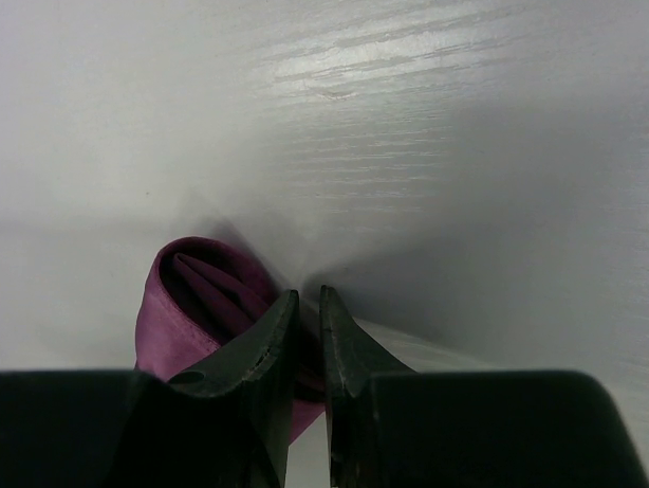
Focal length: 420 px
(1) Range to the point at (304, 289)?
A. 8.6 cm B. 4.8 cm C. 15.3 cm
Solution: C. 15.3 cm
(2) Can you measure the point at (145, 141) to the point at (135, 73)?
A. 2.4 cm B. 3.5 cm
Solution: A. 2.4 cm
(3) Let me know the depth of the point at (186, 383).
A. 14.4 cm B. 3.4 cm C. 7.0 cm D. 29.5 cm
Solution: C. 7.0 cm
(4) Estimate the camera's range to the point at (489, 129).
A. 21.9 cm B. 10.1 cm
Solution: B. 10.1 cm
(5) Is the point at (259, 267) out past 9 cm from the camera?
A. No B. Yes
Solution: B. Yes
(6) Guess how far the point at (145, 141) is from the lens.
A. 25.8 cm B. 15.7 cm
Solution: B. 15.7 cm
